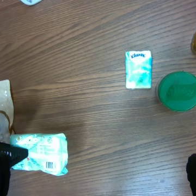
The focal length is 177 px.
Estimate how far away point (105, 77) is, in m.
0.393
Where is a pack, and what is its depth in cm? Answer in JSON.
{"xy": [42, 154], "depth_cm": 32.4}
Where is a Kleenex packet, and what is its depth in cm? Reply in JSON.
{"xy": [138, 69], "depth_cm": 35.0}
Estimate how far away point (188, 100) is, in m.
0.280
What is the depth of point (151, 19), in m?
0.364
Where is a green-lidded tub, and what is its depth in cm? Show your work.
Pixel: (179, 90)
Edges: (166, 75), (193, 106)
Span in pixels = √((193 - 166)² + (106 - 75)²) = 41 px
Actual span ≈ 6.6 cm
Depth = focal length × actual span / span in pixels = 177 × 6.6 / 41 = 28.5 cm
